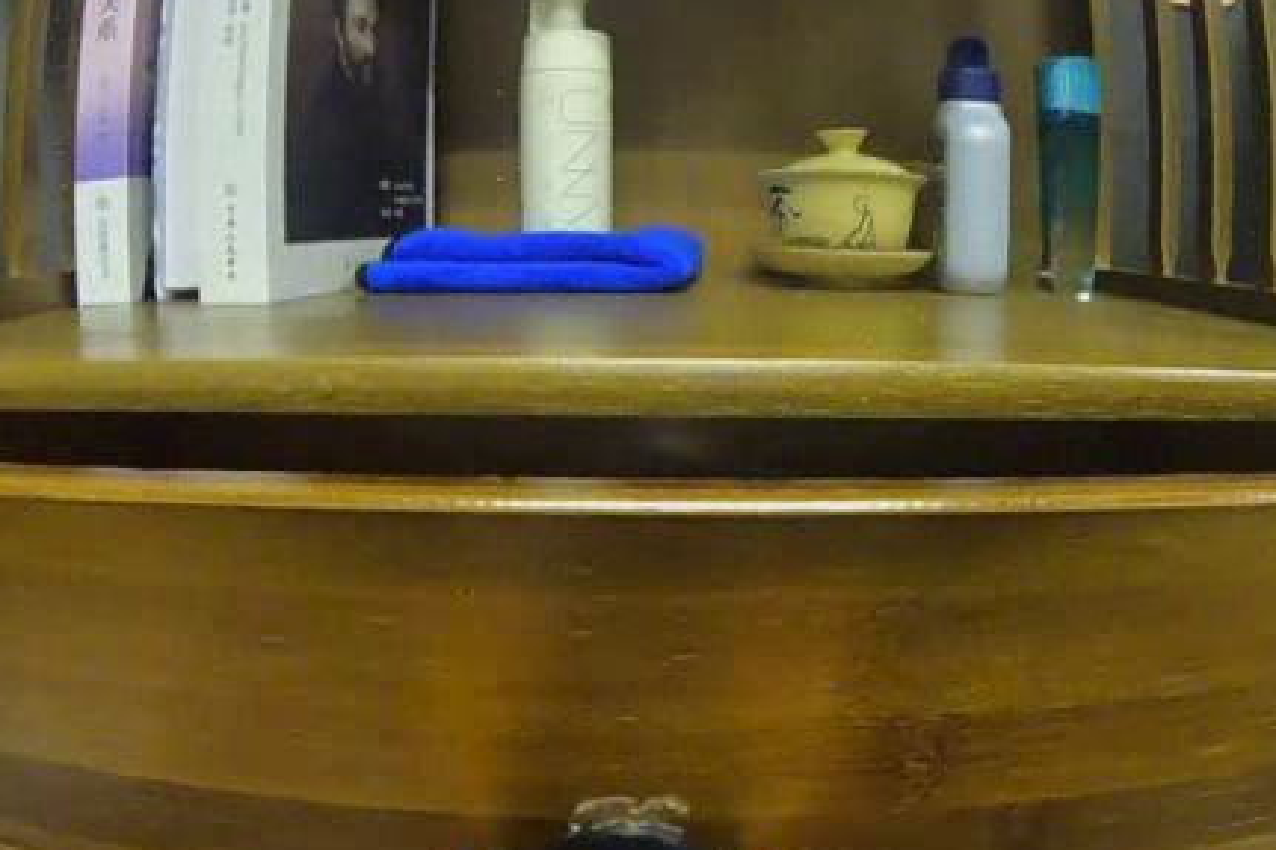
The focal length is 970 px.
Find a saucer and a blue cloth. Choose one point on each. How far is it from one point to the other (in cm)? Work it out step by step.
Saucer: pixel (848, 268), depth ≈ 42.4 cm
Blue cloth: pixel (439, 262), depth ≈ 39.9 cm
Gap across the image ≈ 18.0 cm
Depth gap = 42.4 − 39.9 = 2.5 cm
Distance = √(gap across the image² + depth gap²) = √(18.0² + 2.5²) = 18.2 cm
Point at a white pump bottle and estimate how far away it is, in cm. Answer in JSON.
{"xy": [572, 69], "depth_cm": 42.0}
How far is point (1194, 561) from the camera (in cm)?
12.7
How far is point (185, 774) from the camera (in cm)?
14.3
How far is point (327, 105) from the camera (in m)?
0.382
